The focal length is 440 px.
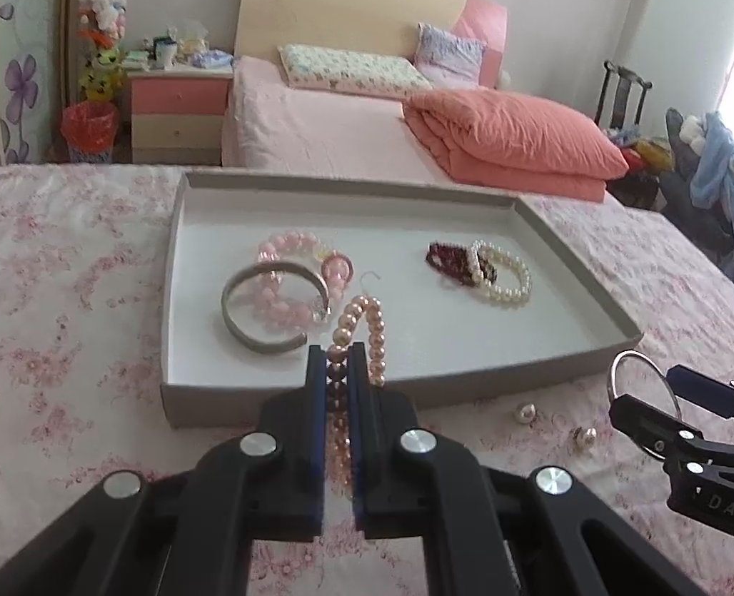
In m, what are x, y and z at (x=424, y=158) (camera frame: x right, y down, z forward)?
(0.189, -0.444, 1.356)

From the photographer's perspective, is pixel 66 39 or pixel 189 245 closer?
pixel 189 245

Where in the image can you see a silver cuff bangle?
[265, 312]

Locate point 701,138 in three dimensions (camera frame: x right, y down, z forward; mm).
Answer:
(1632, -700, 1548)

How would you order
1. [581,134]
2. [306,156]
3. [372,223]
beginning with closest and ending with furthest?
[372,223], [306,156], [581,134]

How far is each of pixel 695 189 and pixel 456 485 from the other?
2208 millimetres

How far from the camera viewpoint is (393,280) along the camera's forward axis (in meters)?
0.33

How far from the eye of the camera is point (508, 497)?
7.1cm

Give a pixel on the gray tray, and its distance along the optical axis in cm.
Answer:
[587,284], 34.6 cm

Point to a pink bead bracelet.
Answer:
(299, 262)

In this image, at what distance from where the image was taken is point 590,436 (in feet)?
0.79

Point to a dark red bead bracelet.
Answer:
[445,260]

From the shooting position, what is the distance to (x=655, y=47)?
214.4cm

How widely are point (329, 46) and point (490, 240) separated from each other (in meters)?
1.94

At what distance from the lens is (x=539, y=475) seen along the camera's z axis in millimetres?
69

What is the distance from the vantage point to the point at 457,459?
0.07 m

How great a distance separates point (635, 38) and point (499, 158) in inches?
92.05

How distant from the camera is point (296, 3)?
1725 mm

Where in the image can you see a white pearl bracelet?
(501, 274)

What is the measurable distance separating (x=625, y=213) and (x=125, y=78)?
6.445 ft

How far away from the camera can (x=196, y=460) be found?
187 mm

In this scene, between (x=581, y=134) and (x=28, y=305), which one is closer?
(x=28, y=305)
